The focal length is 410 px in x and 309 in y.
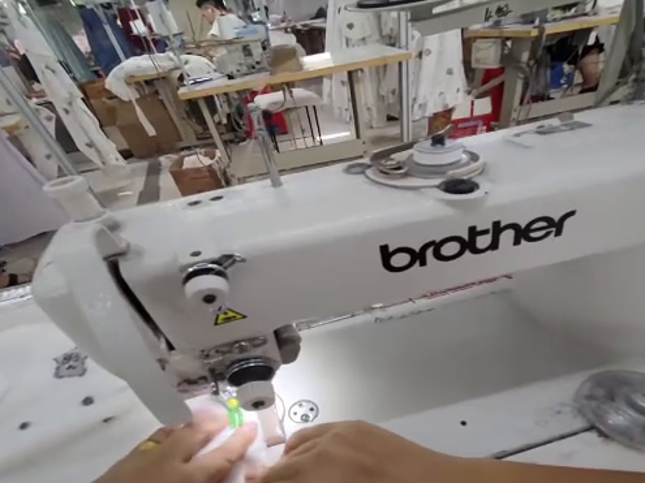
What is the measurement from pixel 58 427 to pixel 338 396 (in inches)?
8.34

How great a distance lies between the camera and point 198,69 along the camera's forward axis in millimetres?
2788

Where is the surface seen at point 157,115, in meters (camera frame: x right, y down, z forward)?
(-1.347, -1.335, 3.357)

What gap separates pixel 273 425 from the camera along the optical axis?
28.5 cm

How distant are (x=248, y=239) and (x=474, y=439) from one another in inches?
9.48

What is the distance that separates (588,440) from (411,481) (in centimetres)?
14.5

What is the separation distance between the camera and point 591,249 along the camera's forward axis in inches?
7.83

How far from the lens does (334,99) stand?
2.834 m

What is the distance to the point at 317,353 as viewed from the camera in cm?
34.3

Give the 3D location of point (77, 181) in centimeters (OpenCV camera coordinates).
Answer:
(-10.0, -3.2, 16.4)

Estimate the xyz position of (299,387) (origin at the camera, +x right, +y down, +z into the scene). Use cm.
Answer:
(-1.9, 15.6, 31.5)

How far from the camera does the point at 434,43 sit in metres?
2.236

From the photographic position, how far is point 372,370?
31.9 centimetres

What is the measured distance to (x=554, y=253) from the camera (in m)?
0.196

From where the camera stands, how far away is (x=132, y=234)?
0.171 metres

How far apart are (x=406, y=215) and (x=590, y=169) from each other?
0.088 meters
